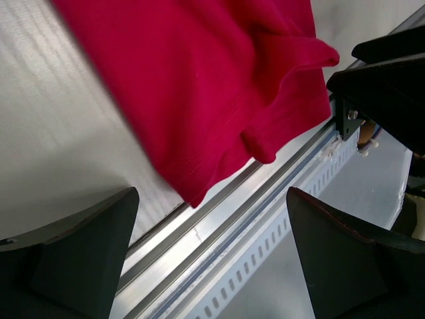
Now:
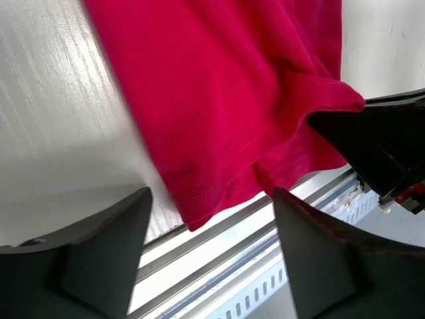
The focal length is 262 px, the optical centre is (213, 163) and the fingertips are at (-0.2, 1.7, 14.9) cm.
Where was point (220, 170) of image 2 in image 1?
[210, 144]
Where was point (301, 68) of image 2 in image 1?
[275, 30]
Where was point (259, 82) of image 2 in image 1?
[237, 50]
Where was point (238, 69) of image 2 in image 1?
[214, 41]
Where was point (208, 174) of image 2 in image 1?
[197, 150]
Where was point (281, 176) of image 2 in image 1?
[268, 141]
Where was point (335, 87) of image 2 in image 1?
[311, 45]
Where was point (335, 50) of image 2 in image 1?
[304, 5]
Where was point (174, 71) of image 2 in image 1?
[151, 51]
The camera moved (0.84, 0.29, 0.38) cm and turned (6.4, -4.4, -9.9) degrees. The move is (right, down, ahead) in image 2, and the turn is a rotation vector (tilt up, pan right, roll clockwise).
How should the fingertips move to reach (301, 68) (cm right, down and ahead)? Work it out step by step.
In image 1: (275, 30)
Lens distortion: small
Corrected for the turn = (275, 30) rotated by (-6.4, 4.4, 9.9) degrees = (312, 76)
Shift in x = 312 - 301 = 11 px
Pixels from centre = 312 - 213 = 99 px
Depth = (focal length × move right - pixels from centre × move ahead) / shift = (262 × 0.84 - 99 × 0.38) / 11 = (220.08 - 37.62) / 11 = 182.46 / 11 = 16.6 cm
Right of the camera = (x - centre x) × depth / focal length = (301 - 213) × 16.6 / 262 = 5.6 cm
Down from the camera = (y - centre y) × depth / focal length = (68 - 163) × 16.6 / 262 = -6.0 cm
Offset = (right, down, depth) - fingertips = (5.6, -6.0, 16.6) - (-0.2, 1.7, 14.9) = (5.8, -7.7, 1.7) cm
Is that point where the fingertips would close? no
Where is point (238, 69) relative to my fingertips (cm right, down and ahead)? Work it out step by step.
In image 1: (214, 41)
Lens distortion: small
Corrected for the turn = (214, 41) rotated by (-6.4, 4.4, 9.9) degrees = (251, 78)
Shift in x = 251 - 238 = 13 px
Pixels from centre = 251 - 213 = 38 px
Depth = (focal length × move right - pixels from centre × move ahead) / shift = (262 × 0.84 - 38 × 0.38) / 13 = (220.08 - 14.44) / 13 = 205.64 / 13 = 15.8 cm
Right of the camera = (x - centre x) × depth / focal length = (238 - 213) × 15.8 / 262 = 1.5 cm
Down from the camera = (y - centre y) × depth / focal length = (69 - 163) × 15.8 / 262 = -5.7 cm
Offset = (right, down, depth) - fingertips = (1.5, -5.7, 15.8) - (-0.2, 1.7, 14.9) = (1.7, -7.4, 0.9) cm
Is that point where the fingertips would close? no
